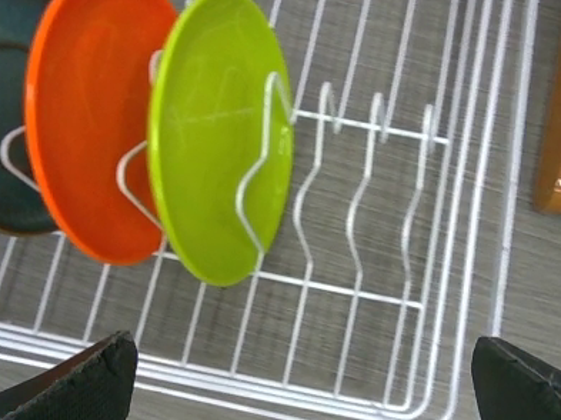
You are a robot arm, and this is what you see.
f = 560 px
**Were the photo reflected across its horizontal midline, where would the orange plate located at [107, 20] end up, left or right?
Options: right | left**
left

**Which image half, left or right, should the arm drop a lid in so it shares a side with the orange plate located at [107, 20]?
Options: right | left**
left

